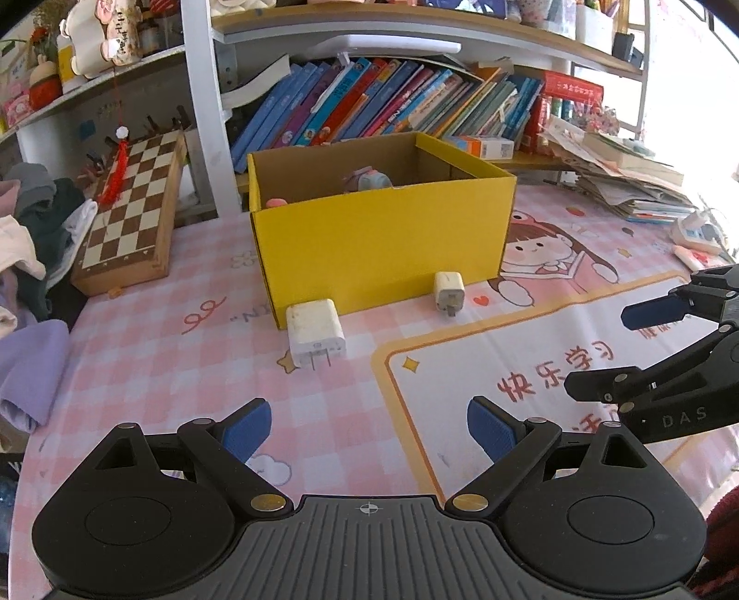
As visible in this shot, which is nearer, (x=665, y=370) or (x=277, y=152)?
(x=665, y=370)

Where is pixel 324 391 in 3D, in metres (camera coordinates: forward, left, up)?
(0.258, 0.035, -0.055)

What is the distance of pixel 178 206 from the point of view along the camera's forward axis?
531mm

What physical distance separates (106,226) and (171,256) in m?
0.112

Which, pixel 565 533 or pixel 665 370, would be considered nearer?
pixel 565 533

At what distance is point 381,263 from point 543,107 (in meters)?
0.623

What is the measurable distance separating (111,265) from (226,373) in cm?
24.2

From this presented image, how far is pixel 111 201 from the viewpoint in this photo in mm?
378

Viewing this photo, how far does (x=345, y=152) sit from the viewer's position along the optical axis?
16.48 inches

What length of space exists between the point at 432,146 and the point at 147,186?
401mm

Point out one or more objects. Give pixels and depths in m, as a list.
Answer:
- large white charger (315, 333): 0.267 m
- desk mat (184, 369): 0.273 m
- small white charger (449, 287): 0.307 m
- yellow box (379, 240): 0.281 m

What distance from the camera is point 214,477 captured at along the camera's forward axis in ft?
0.217

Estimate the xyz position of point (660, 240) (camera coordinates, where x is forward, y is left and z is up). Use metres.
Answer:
(0.452, -0.529, 0.142)

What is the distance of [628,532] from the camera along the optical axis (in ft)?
0.133

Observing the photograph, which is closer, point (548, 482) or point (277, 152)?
point (548, 482)

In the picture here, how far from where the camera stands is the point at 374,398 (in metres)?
0.252

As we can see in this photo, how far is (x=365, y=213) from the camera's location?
260 mm

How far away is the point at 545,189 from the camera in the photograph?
588 millimetres
